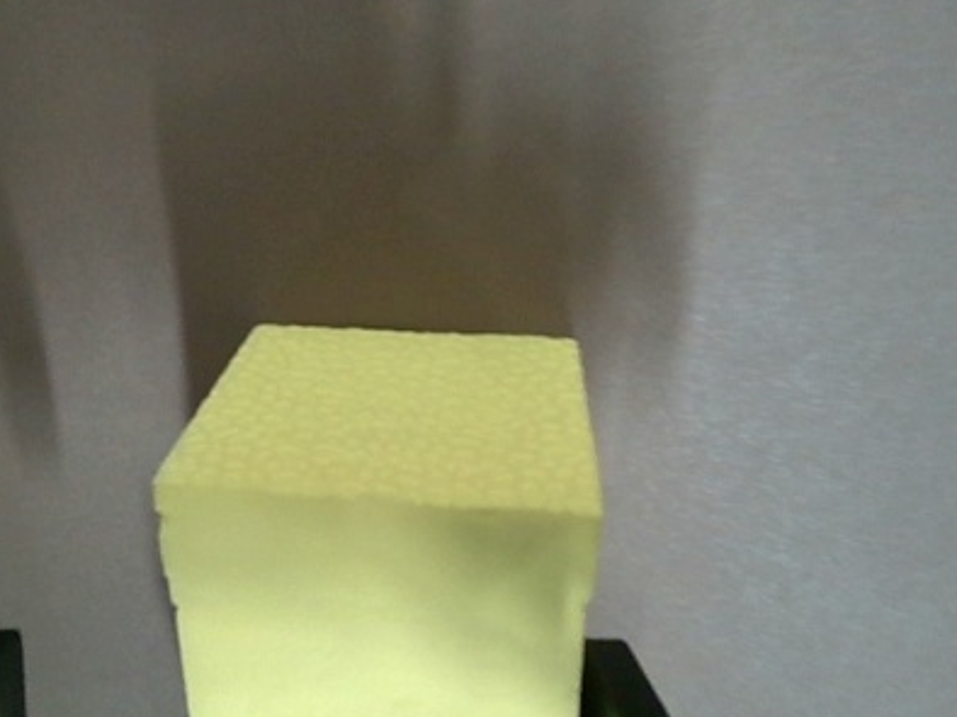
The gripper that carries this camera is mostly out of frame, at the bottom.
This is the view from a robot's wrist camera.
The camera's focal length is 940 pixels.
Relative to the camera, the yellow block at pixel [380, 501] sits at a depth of 4.7 in.
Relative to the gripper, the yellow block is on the right.
